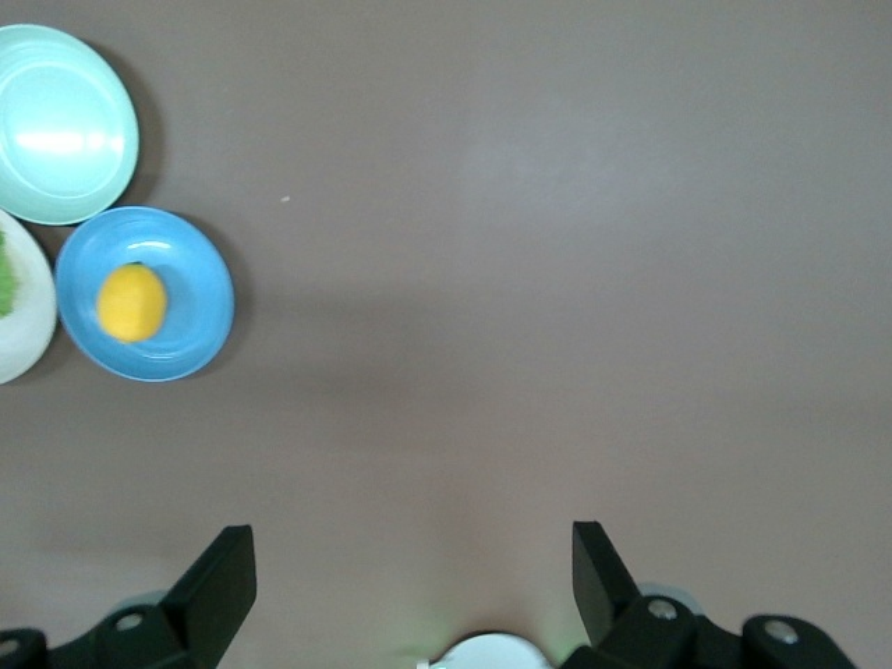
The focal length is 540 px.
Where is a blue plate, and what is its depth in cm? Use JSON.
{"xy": [147, 236], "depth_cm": 59.7}
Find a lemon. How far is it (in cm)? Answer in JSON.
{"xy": [131, 300], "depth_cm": 56.0}
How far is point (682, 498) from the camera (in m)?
0.667
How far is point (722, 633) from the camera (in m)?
0.105
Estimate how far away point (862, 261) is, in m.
0.602
